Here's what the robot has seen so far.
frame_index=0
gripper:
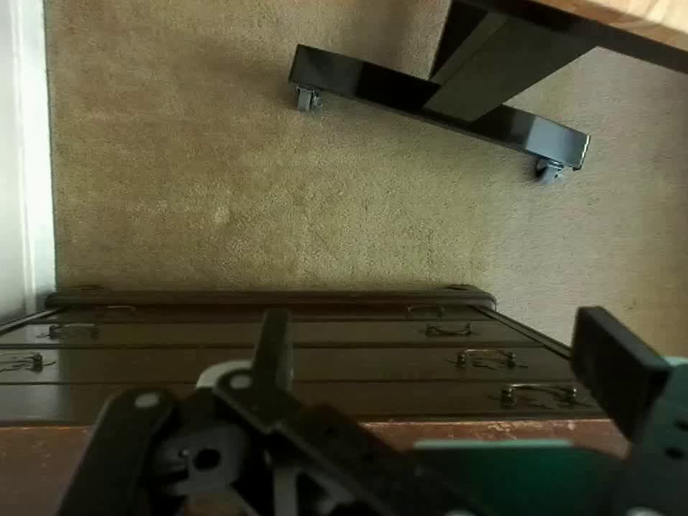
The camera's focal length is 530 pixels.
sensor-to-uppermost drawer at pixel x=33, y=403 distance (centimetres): 46
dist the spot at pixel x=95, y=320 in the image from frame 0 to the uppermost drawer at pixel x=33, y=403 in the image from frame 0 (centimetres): 46
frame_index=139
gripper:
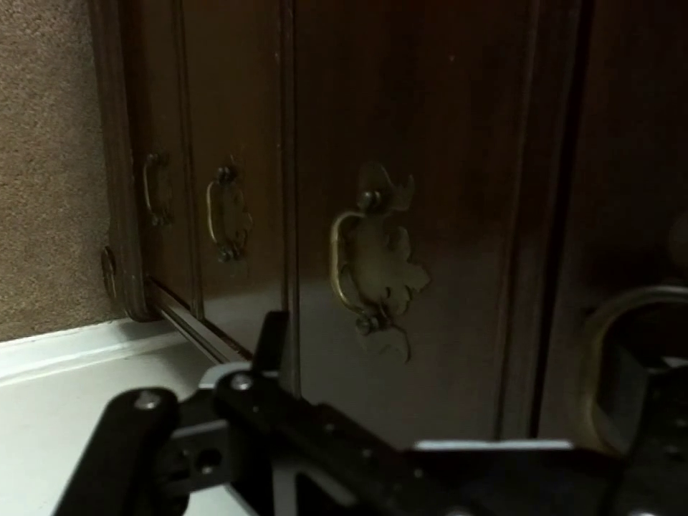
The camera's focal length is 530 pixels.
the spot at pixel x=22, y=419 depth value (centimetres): 53
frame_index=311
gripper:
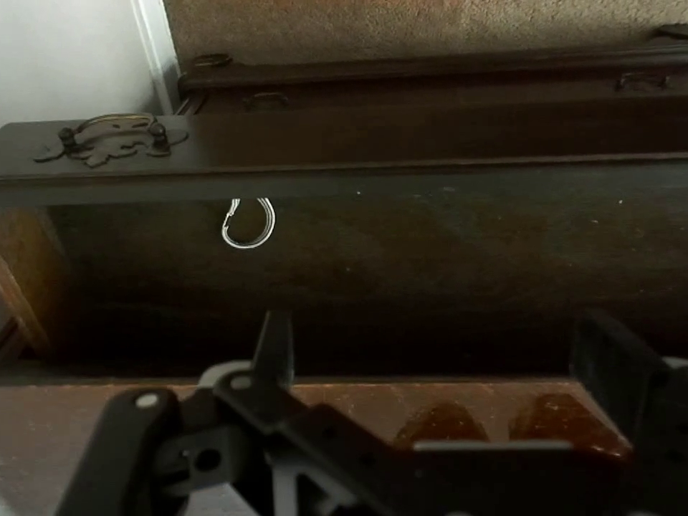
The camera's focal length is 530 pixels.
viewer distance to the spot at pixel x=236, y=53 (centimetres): 98
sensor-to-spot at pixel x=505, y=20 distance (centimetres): 93
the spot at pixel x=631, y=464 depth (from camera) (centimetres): 8
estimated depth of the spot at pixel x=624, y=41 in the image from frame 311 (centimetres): 95
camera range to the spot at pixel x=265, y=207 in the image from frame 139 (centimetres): 35
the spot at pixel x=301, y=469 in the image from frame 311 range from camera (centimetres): 9
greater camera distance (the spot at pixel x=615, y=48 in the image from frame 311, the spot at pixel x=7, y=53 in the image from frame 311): spot at pixel x=615, y=48 in the image from frame 311
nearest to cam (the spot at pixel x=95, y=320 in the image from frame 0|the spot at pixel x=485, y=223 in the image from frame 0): spot at pixel x=95, y=320 in the image from frame 0
